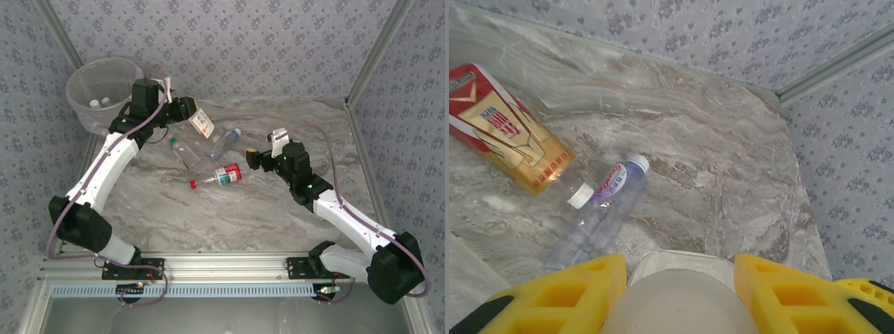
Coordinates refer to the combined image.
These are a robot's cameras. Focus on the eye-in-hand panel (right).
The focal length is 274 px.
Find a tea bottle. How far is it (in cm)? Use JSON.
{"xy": [505, 133], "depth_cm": 27.0}
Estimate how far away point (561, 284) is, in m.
0.070
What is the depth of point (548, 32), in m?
0.403
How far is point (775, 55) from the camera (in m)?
0.623
